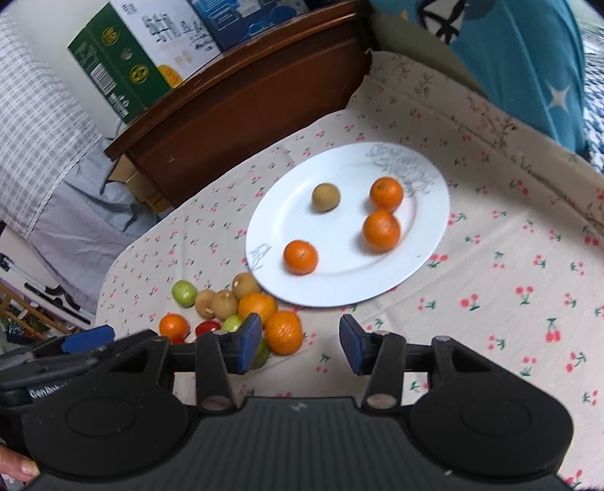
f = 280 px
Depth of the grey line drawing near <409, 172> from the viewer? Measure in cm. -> About 25.9 cm
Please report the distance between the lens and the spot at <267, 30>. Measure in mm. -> About 462 mm
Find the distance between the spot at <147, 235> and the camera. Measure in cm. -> About 45.2 cm
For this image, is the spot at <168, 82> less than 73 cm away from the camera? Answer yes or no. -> Yes
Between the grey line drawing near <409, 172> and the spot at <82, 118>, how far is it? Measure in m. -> About 0.817 m
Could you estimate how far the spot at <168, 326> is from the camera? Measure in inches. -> About 10.2 in
